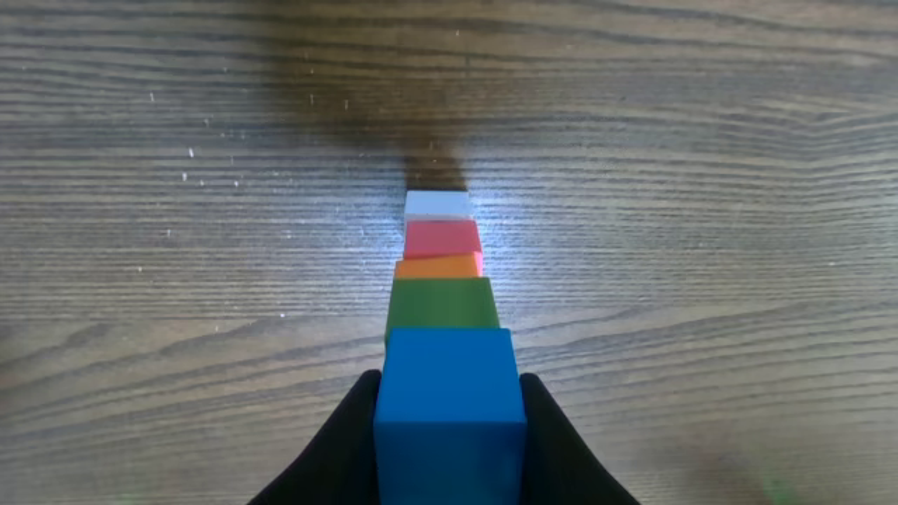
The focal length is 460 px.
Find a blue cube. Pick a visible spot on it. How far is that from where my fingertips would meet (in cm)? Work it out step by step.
Where the fingertips would meet: at (448, 398), depth ≈ 9.9 cm
Blue cube: at (451, 421), depth ≈ 7.7 cm
Forward = object depth - fingertip depth = 7.7 - 9.9 = -2.2 cm
Right of the fingertips ≈ 0.0 cm
Down from the fingertips ≈ -0.3 cm
Straight-line distance = sqrt(forward^2 + right^2 + down^2) = sqrt((-2.2)^2 + 0.0^2 + (-0.3)^2) = 2.2 cm
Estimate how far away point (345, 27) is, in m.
0.165
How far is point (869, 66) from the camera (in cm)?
17.8
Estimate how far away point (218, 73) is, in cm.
17.0
